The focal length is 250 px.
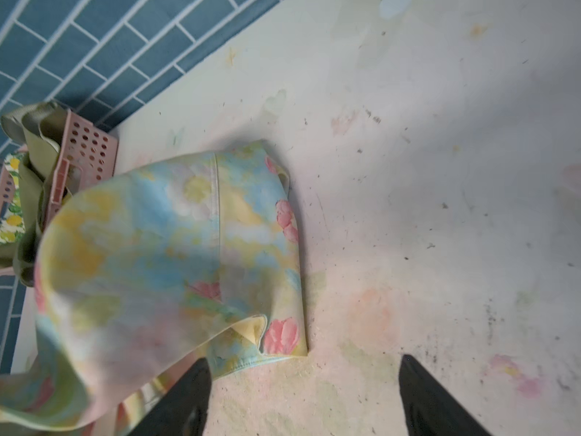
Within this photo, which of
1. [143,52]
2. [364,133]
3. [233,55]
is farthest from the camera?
[143,52]

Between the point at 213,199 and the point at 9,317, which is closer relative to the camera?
the point at 213,199

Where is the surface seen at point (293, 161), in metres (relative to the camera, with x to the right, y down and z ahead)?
(0.004, -0.060, 0.283)

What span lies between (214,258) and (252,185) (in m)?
0.073

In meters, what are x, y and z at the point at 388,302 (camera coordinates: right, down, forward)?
(0.082, 0.066, 0.199)

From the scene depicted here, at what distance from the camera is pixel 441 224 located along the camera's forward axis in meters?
0.192

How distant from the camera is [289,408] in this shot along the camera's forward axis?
0.721 ft

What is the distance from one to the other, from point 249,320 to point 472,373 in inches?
6.72

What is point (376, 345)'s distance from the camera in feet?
0.640

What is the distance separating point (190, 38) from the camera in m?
0.430

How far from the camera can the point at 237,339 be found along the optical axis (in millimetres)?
232

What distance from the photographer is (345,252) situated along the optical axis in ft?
0.745

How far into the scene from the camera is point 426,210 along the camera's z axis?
200 mm

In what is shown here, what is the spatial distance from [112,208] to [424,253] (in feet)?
0.807

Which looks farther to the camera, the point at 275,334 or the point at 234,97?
the point at 234,97

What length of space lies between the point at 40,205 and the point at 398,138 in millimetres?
509

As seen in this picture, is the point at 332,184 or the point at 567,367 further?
the point at 332,184

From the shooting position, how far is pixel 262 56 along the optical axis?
13.90 inches

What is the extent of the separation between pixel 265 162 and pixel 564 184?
0.769 feet

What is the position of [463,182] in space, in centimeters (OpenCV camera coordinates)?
(13.8, -2.6, 19.1)

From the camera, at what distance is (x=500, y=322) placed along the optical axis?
6.30 inches

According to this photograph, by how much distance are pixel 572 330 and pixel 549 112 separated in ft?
0.464

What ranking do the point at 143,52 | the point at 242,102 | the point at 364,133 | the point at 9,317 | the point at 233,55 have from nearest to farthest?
the point at 364,133, the point at 242,102, the point at 233,55, the point at 143,52, the point at 9,317
